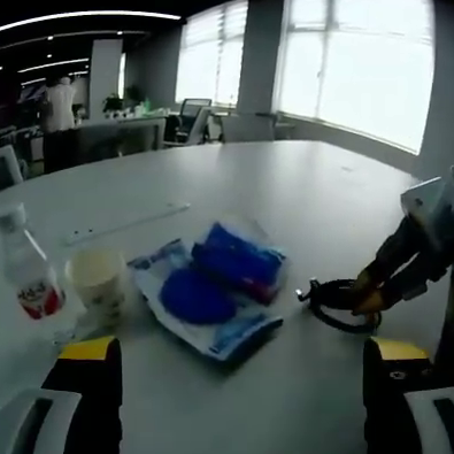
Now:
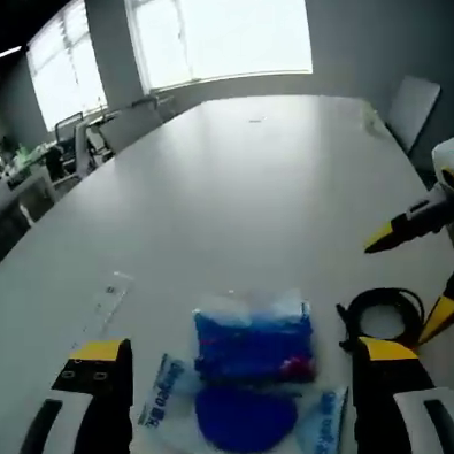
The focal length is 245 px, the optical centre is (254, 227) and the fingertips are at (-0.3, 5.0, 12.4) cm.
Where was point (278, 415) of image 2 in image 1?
[219, 309]
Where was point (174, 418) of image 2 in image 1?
[152, 273]
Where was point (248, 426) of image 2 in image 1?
[194, 302]
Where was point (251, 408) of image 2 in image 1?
[206, 293]
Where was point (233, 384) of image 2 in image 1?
[208, 276]
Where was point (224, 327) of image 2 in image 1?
[228, 235]
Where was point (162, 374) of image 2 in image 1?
[169, 246]
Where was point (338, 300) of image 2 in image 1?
[317, 277]
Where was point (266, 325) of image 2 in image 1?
[253, 246]
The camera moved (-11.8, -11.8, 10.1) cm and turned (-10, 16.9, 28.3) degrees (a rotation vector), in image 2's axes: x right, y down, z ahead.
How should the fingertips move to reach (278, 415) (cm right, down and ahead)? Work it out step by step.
In image 1: (219, 309)
Lens distortion: too large to triangulate
Depth by eye ≈ 21.0 cm
Right of the camera ≈ 2.7 cm
Down from the camera ≈ 20.7 cm
Offset = (right, down, depth) − fingertips = (2.7, 20.7, 21.0) − (-0.3, 5.0, 12.4) = (3.0, 15.7, 8.6) cm
Between the fingers? no
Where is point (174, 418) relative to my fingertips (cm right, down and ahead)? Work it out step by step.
In image 1: (152, 273)
Lens distortion: too large to triangulate
Depth by eye ≈ 21.1 cm
Right of the camera ≈ -9.4 cm
Down from the camera ≈ 22.6 cm
Offset = (right, down, depth) − fingertips = (-9.4, 22.6, 21.1) − (-0.3, 5.0, 12.4) = (-9.1, 17.6, 8.7) cm
Between the fingers? no
